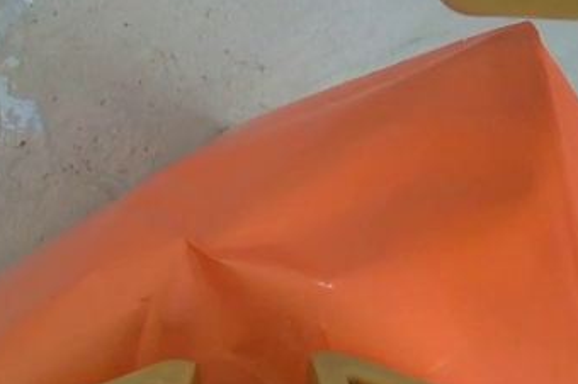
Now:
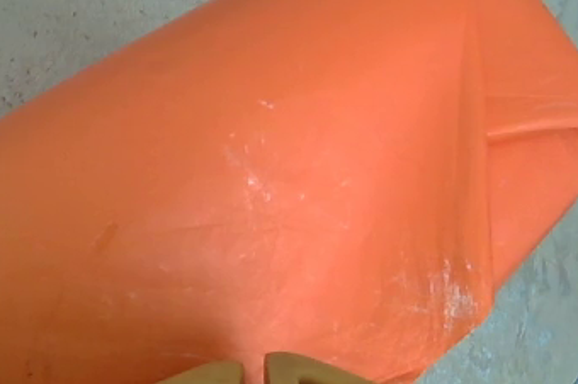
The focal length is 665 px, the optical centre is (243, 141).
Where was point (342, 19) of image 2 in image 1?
[408, 155]
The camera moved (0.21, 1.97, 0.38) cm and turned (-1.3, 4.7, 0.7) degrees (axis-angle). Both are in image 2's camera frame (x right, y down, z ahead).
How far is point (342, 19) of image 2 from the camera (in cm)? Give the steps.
In image 1: (408, 155)
Lens distortion: small
Without the rotation = (408, 155) rotated by (1.3, -4.7, -0.7) degrees = (351, 138)
Shift in y = 138 - 19 = 119 px
Pixels from centre = 138 - 141 = -3 px
Depth = (focal length * move down - pixels from centre * move ahead) / shift = (665 * 1.97 - (-3) * 0.38) / 119 = (1310.05 - (-1.14)) / 119 = 1311.19 / 119 = 11.0 cm
